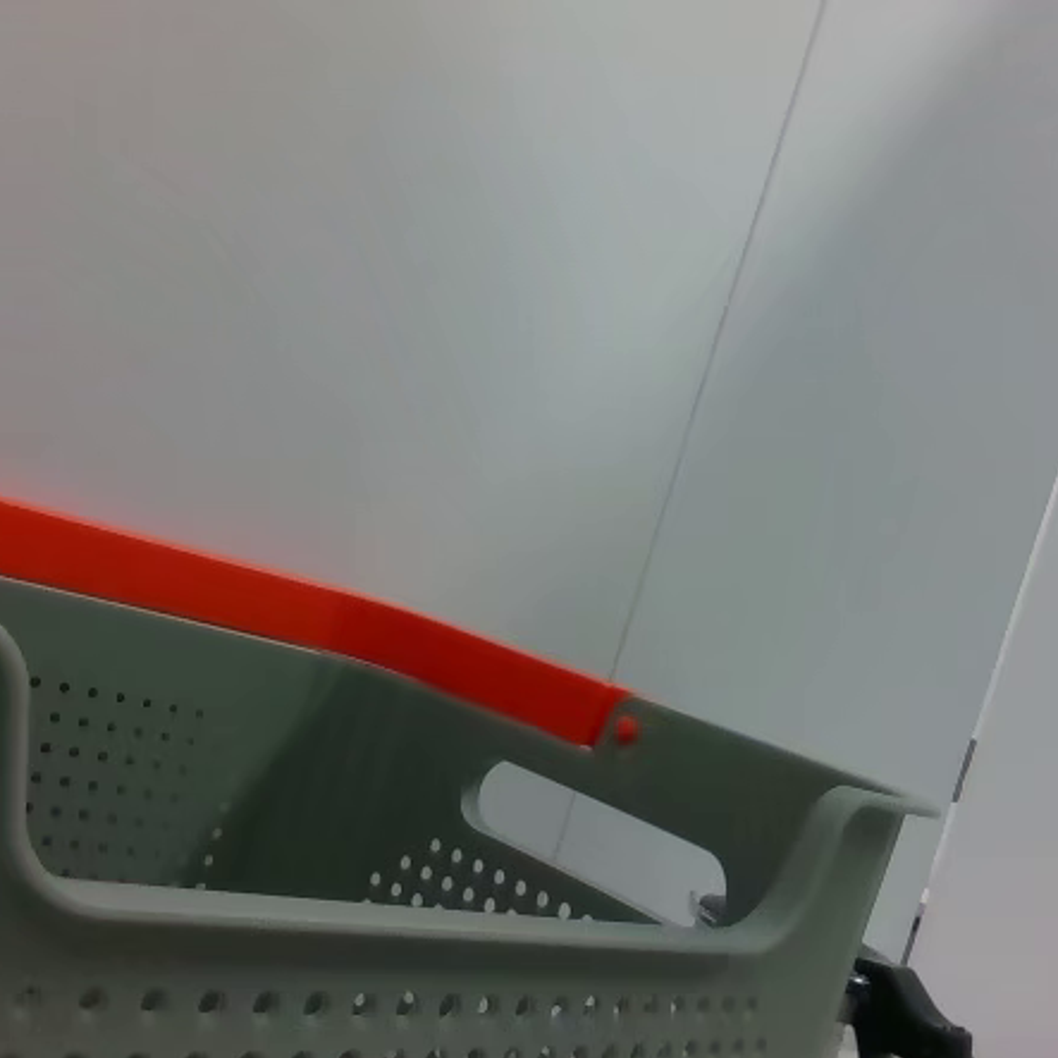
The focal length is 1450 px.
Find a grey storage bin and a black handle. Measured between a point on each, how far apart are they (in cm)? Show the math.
Grey storage bin: at (77, 849), depth ≈ 48.6 cm
Black handle: at (894, 1016), depth ≈ 53.5 cm
Offset across the image ≈ 29.4 cm
Depth offset = 53.5 - 48.6 = 4.9 cm
Total distance = √(offset across the image² + depth offset²) = √(29.4² + 4.9²) = 29.8 cm
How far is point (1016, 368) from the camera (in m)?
0.864
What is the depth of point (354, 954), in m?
0.242
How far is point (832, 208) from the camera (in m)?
0.705
